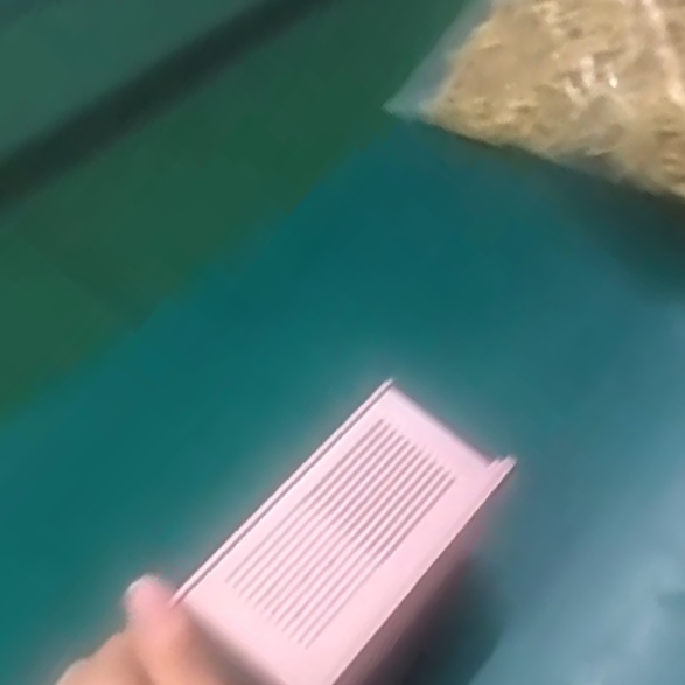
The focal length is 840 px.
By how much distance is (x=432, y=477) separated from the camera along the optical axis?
0.29 meters

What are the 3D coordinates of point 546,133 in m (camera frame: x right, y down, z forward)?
(0.127, -0.129, 0.518)

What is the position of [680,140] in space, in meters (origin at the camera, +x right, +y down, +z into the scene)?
(0.179, -0.108, 0.430)

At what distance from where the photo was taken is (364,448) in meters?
0.29

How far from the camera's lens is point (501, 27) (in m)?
0.53

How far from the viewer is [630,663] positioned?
33.8 cm

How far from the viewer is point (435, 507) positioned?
284 millimetres

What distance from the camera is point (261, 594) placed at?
0.27 meters

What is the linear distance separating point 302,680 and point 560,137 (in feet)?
1.21

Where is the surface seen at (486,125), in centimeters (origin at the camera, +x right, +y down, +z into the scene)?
(9.5, -14.0, 55.2)

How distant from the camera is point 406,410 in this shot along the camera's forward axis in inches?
11.78

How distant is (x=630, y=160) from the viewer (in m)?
0.47

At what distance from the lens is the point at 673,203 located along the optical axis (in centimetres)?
45.9
